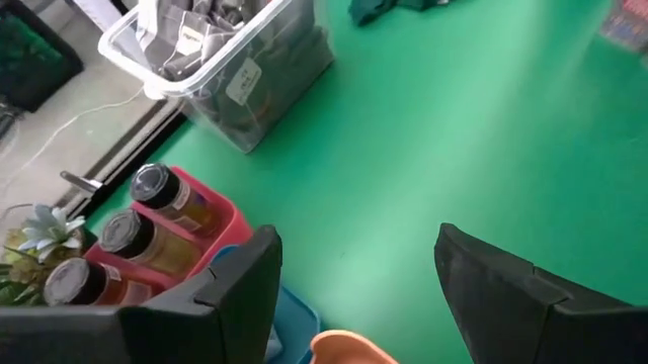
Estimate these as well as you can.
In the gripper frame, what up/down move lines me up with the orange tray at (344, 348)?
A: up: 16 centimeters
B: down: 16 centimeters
B
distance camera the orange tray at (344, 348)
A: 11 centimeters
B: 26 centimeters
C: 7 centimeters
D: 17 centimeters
B
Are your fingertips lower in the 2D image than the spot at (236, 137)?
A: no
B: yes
B
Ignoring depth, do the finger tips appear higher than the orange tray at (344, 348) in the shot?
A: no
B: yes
B
